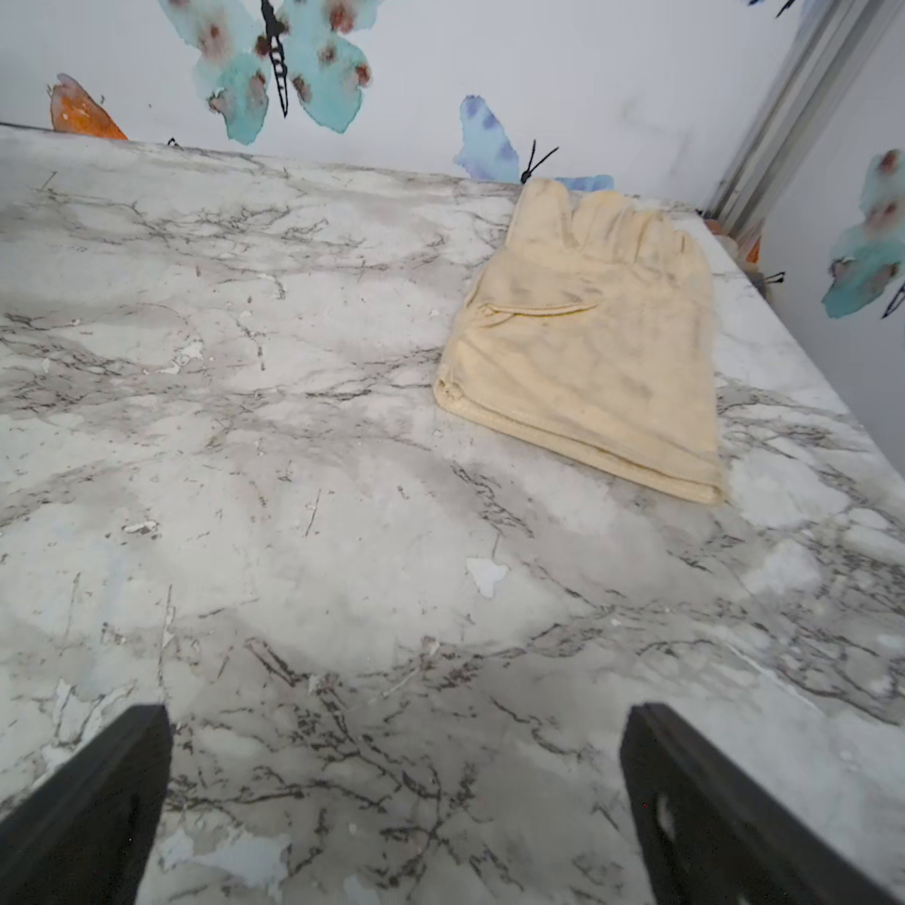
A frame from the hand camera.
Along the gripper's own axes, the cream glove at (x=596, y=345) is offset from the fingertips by 105 millimeters to the right, 15 millimeters up and 199 millimeters forward.
